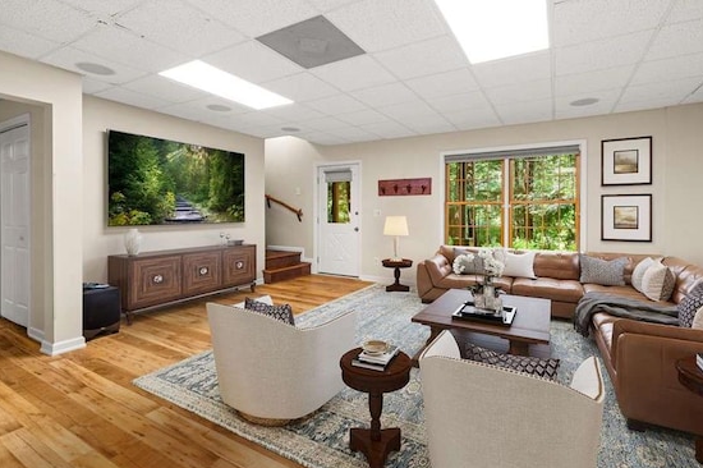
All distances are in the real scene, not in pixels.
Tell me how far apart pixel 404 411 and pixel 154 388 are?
1825mm

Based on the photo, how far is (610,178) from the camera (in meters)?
4.77

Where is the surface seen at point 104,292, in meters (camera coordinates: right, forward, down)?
(-2.54, 3.80, 0.59)

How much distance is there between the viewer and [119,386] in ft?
9.04

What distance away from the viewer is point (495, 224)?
5.67 metres

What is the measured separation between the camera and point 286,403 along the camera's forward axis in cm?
215

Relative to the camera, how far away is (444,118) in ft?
16.2

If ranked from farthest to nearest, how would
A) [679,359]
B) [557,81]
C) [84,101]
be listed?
[84,101]
[557,81]
[679,359]

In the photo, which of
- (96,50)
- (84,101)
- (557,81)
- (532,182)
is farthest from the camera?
(532,182)

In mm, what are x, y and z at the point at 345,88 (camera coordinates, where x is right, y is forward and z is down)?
(-54, 3752, -1547)

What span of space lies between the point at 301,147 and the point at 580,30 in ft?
18.8

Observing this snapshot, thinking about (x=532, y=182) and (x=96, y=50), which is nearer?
(x=96, y=50)

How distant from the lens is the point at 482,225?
18.9ft

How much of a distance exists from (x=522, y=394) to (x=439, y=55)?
2.62 metres

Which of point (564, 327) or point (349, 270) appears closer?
point (564, 327)

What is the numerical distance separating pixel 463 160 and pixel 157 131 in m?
4.55

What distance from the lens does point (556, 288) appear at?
4184 millimetres

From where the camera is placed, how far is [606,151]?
4.76 meters

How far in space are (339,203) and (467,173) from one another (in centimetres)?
256

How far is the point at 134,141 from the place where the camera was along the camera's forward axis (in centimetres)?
452

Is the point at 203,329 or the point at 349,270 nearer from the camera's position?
the point at 203,329

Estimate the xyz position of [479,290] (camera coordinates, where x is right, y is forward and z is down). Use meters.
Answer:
(1.15, 3.17, 0.50)

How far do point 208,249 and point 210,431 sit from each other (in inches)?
129
